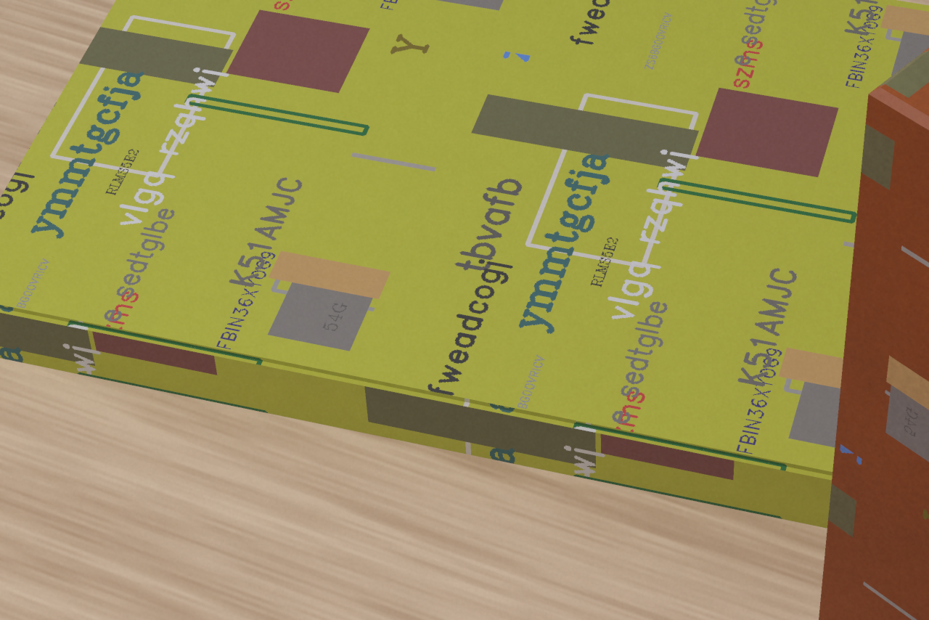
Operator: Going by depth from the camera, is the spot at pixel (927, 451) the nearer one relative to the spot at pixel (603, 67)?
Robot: Yep.
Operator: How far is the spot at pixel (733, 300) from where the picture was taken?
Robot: About 48 centimeters.
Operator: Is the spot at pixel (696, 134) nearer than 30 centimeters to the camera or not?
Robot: Nope.
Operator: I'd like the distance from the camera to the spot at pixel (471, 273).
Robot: About 49 centimeters.
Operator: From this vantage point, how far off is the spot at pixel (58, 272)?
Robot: About 49 centimeters.
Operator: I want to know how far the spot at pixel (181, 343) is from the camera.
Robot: About 48 centimeters.
